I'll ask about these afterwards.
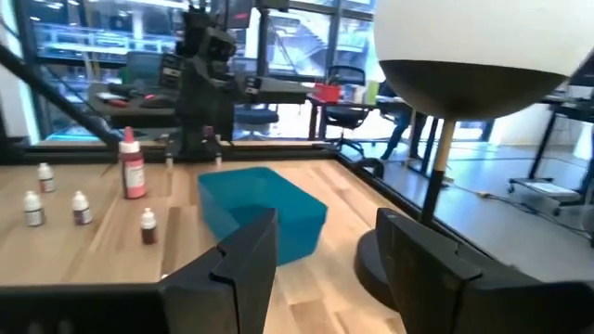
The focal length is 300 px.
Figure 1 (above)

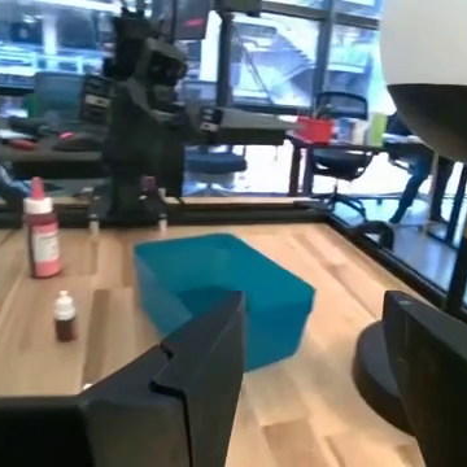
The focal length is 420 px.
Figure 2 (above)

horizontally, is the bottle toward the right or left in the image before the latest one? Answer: Left
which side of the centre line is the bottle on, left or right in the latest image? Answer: Left
